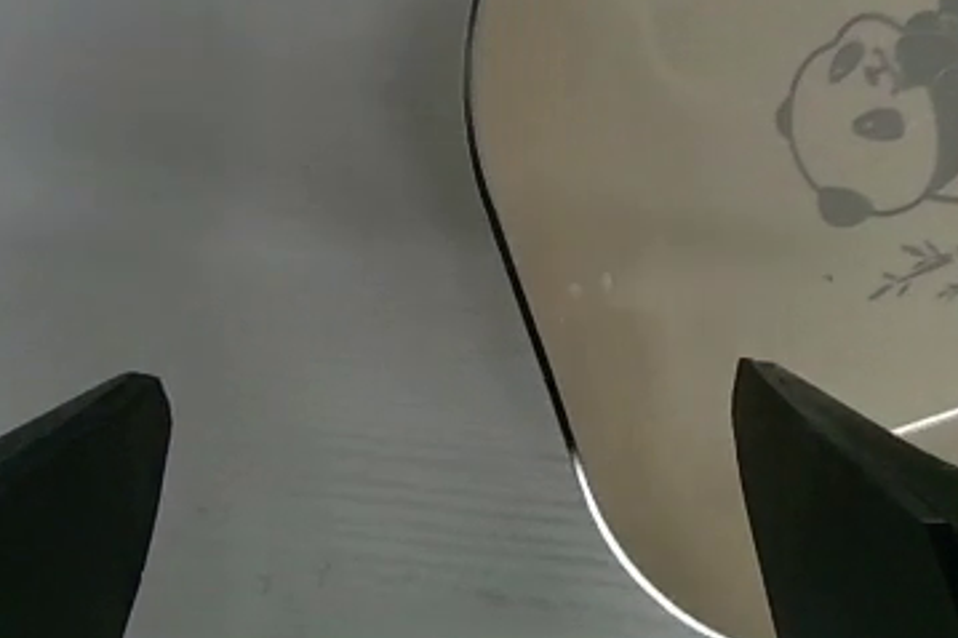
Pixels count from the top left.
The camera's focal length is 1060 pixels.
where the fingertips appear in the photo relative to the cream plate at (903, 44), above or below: Below.
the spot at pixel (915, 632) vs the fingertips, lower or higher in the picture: Lower.
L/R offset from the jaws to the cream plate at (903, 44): Right 7.3 centimetres.
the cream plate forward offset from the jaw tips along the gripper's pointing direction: 5.5 centimetres.
